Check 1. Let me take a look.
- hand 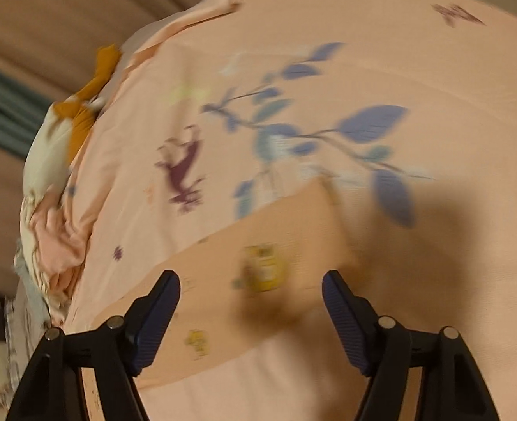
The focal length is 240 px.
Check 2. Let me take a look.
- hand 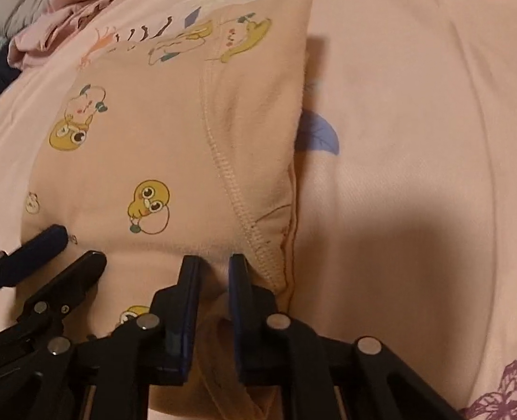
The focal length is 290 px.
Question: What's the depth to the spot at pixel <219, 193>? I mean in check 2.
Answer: 11.5 centimeters.

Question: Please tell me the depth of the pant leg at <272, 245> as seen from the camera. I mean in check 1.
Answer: 17.6 centimeters.

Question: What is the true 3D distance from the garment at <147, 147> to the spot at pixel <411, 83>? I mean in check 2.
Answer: 13.7 centimeters.

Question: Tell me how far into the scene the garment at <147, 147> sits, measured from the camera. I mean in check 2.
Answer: 13.0 centimeters.

